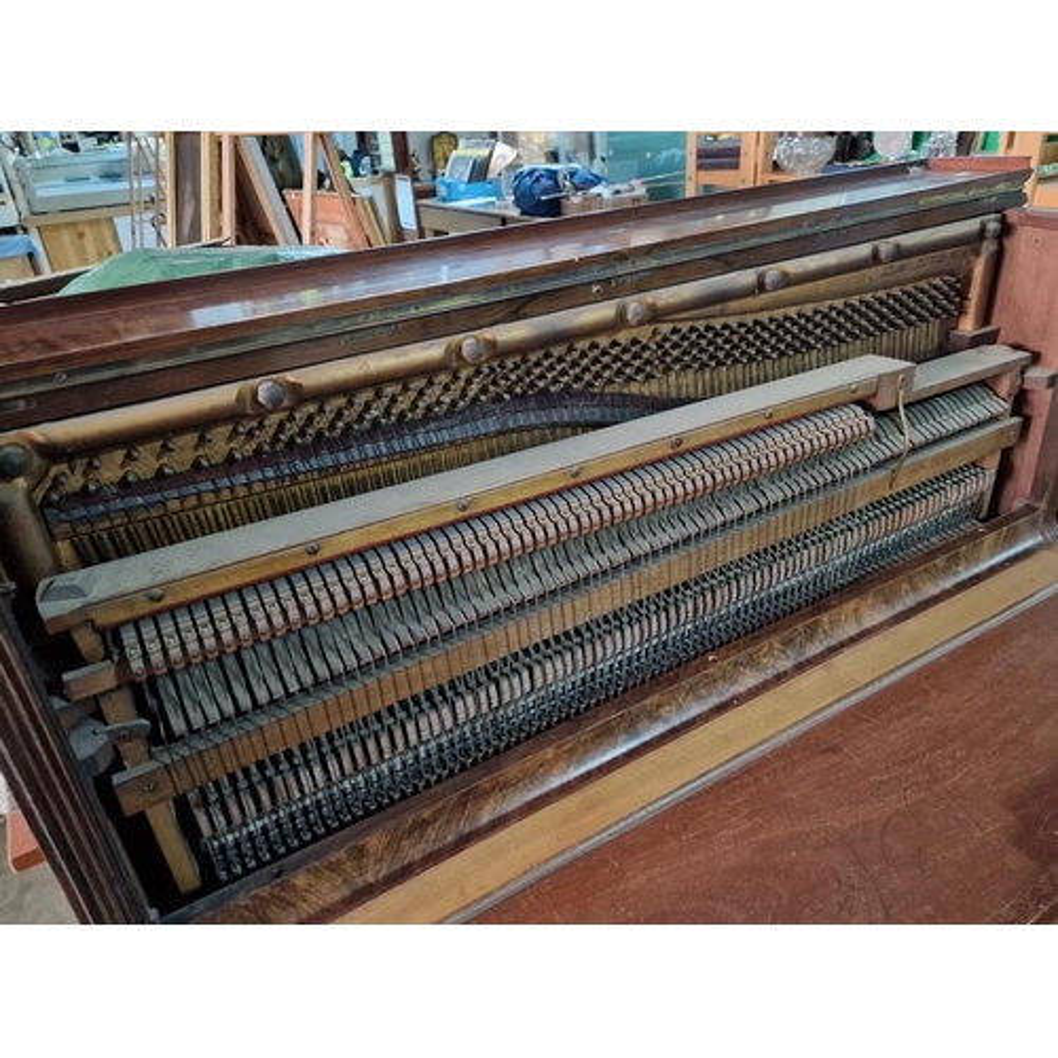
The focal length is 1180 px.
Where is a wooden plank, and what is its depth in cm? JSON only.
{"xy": [508, 635], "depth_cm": 151.1}
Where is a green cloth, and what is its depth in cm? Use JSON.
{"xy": [185, 263], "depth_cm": 188.3}
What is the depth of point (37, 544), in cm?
134.5
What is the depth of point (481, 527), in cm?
146.5
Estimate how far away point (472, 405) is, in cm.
150.0
